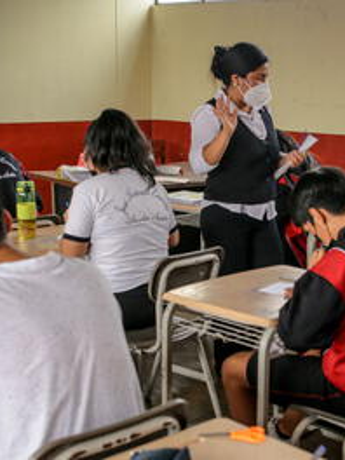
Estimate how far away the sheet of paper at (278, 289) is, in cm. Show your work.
Endpoints: (259, 288), (293, 288)
True size ≈ 13.0 cm
Size in the image = 293 − 259 = 34 px
Focal length ≈ 730 px
Distance = focal length × true size ÷ size in the image = 730 × 13.0 ÷ 34 = 279.1 cm
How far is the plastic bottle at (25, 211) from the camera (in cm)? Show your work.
Endpoints: (25, 179), (27, 240)
True size ≈ 29.6 cm
Size in the image = √((27 − 25)² + (240 − 179)²) = 61 px
Distance = focal length × true size ÷ size in the image = 730 × 29.6 ÷ 61 = 354.2 cm
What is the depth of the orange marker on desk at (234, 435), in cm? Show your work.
Endpoints: (199, 435), (265, 434)
True size ≈ 14.4 cm
Size in the image = √((265 − 199)² + (435 − 434)²) = 66 px
Distance = focal length × true size ÷ size in the image = 730 × 14.4 ÷ 66 = 159.3 cm
